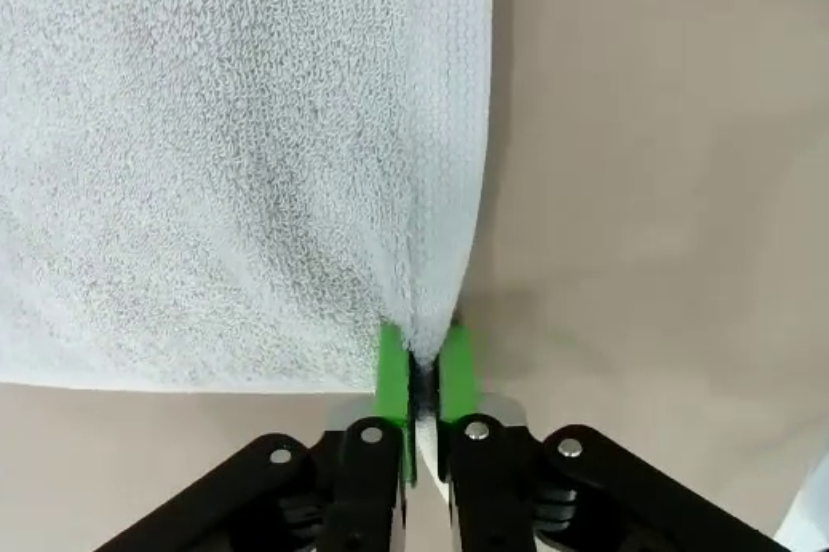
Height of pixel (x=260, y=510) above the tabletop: 6.8 centimeters
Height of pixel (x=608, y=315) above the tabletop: 0.0 centimeters
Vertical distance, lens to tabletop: 13.4 centimeters
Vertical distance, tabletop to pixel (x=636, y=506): 7.2 centimeters
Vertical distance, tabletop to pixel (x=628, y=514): 7.3 centimeters
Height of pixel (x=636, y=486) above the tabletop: 6.8 centimeters
